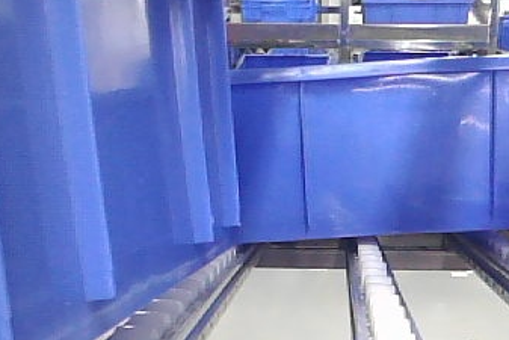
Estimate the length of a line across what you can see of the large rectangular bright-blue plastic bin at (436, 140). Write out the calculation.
Actual size ≈ 16.7 cm
Edges: (432, 59), (441, 231)
Size in pixels = √((441 − 432)² + (231 − 59)²) = 172 px
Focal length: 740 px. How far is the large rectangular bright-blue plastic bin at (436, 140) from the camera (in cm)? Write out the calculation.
Distance from the camera = focal length × actual size ÷ size in pixels = 740 × 16.7 ÷ 172 = 71.8 cm
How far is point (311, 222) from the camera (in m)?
0.759
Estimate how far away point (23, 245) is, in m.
0.262
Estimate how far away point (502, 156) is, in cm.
73.0
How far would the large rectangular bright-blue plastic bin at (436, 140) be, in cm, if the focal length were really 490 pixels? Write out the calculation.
Distance from the camera = focal length × actual size ÷ size in pixels = 490 × 16.7 ÷ 172 = 47.6 cm
